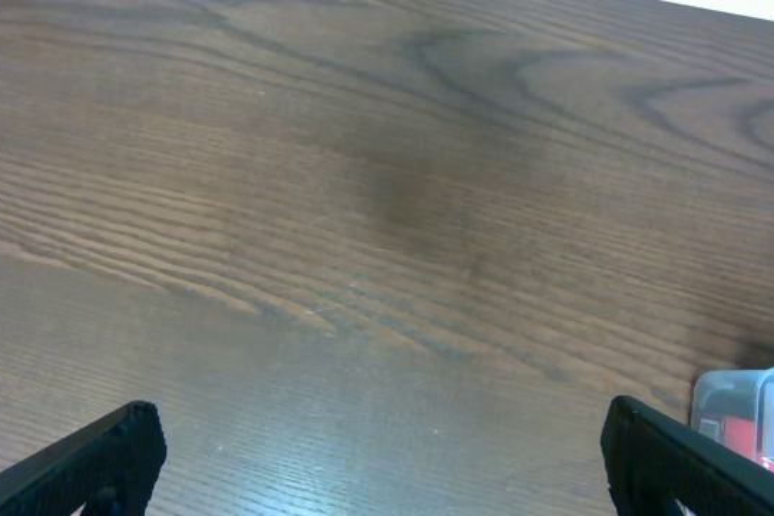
**What is the projected distance from the fingertips to the container seen at column 758, row 414 along the approach direction?**
The approach depth from the fingertips to the container seen at column 758, row 414 is about 15.0 centimetres.

**Which direction, left or right, aligns the end effector with the container seen at column 758, row 414?**
Horizontally, the container seen at column 758, row 414 is offset from the gripper to the right.

